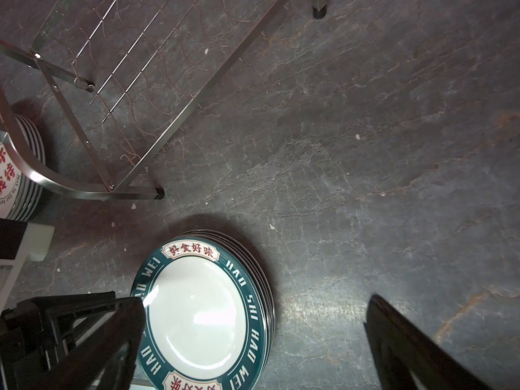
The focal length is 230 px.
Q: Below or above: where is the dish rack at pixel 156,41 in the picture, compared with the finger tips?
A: above
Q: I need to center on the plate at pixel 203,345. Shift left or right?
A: left
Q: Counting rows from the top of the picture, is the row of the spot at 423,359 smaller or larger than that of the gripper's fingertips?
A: larger
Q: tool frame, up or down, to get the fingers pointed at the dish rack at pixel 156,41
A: up
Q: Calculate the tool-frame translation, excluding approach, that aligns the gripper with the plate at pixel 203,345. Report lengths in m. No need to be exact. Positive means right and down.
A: (-0.06, 0.21)
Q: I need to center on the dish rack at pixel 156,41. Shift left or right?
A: left
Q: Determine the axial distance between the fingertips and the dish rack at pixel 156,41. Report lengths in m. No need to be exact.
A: 0.35
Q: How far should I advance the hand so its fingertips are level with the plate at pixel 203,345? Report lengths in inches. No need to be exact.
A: 4
